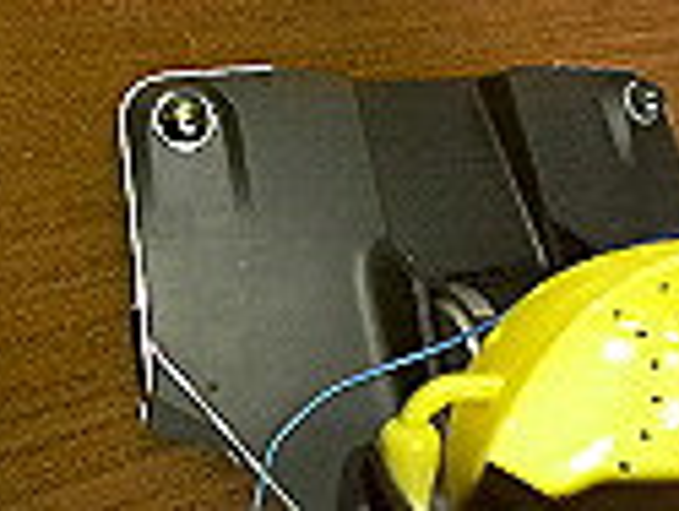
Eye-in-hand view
the spot at [556, 263] vs the spot at [665, 361], which is further away
Answer in a sentence.
Answer:
I'd go with the spot at [556, 263].
What is the distance between the camera and the spot at [540, 231]? Tell me briefly.
Answer:
Estimated at 54.5 cm.
Estimate the distance that separates the spot at [665, 361] and the spot at [540, 231]. Tell me briefly.
Answer:
Roughly 42.9 cm.
Is the spot at [317, 203] nearer the camera than the spot at [535, 361], or is it the reverse? Answer in a sentence.
Answer:
The spot at [535, 361] is the nearer one.
The spot at [372, 160] or the spot at [676, 470], which one's closer? Tell me briefly.
Answer:
The spot at [676, 470], it seems.
Measure the spot at [556, 263] to the spot at [372, 160], straight line. Tell me briefly.
Answer:
Approximately 22.6 cm.
How far is the spot at [676, 470] away from the spot at [535, 361]? Answer in a sentence.
Answer:
I'd say 5.7 cm.
